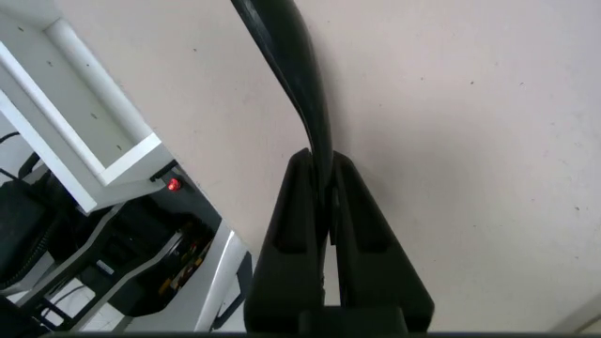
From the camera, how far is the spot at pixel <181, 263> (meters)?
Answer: 0.796 meters
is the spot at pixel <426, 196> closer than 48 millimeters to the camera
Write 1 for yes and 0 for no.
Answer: 0
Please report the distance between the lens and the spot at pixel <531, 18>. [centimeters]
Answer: 11.1 centimeters
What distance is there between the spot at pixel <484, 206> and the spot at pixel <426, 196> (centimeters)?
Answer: 2.2 centimeters
